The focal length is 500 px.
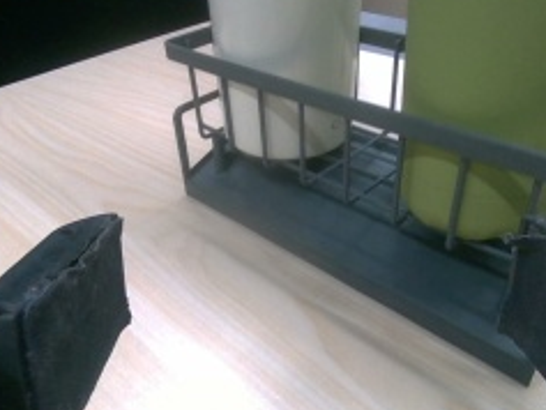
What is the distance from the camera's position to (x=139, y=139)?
414 mm

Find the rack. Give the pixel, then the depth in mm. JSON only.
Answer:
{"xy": [358, 240], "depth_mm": 264}

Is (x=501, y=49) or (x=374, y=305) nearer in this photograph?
(x=501, y=49)

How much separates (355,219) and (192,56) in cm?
12.5

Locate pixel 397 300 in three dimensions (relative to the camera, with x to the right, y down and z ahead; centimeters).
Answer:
(6.0, 4.6, 24.1)

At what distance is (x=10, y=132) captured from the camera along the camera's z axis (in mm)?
437

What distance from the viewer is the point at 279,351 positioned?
23.2 centimetres

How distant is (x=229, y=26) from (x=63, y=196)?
0.182 metres

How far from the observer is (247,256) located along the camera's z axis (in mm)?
287

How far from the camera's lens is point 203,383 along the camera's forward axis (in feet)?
0.720

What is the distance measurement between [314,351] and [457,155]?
108 mm

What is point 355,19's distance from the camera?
250mm

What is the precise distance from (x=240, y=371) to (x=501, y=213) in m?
0.129

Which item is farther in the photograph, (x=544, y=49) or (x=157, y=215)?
(x=157, y=215)

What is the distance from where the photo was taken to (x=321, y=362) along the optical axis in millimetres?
225

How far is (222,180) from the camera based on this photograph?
0.323 metres

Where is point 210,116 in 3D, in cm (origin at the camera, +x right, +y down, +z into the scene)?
(-5.5, -7.9, 44.4)

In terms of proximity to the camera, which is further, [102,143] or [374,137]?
[102,143]
